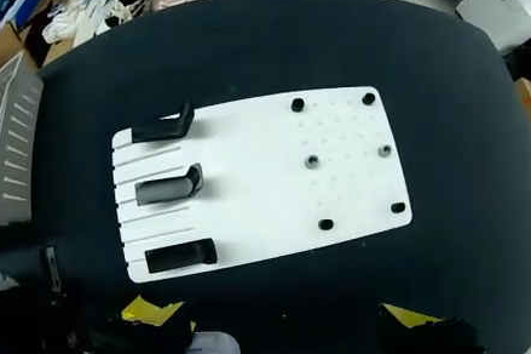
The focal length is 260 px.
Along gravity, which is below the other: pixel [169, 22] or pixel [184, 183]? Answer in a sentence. Pixel [169, 22] is lower.
